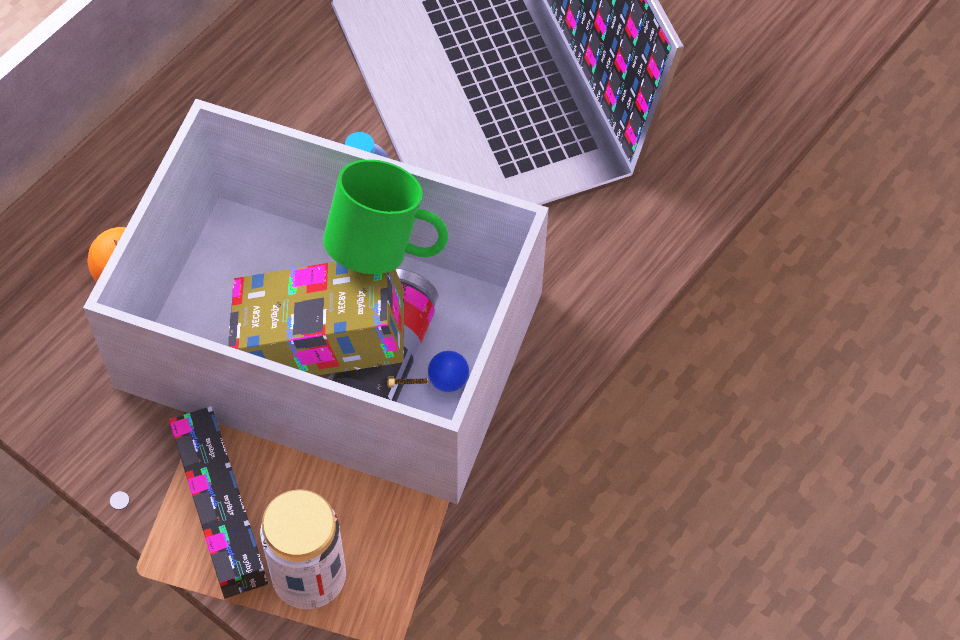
[request] Could you estimate how far the jar near (303, 549) is from the camera in m? Leave out the unit.
[reply] 1.62
[request] Could you estimate how far the mug near (372, 230) is from the camera in m? Leave out the unit.
[reply] 1.72
[request] Could you estimate how far the box near (218, 502) is from the camera in m? Leave out the unit.
[reply] 1.75
[request] Could you estimate how far the coin near (119, 500) is from the camera in m? Leave out the unit.
[reply] 1.79
[request] Could you estimate how far point (643, 79) is from the camera in m? Leave out the unit.
[reply] 1.89
[request] Could you estimate how far point (771, 324) is from the camera in m? Leave out the unit.
[reply] 2.67
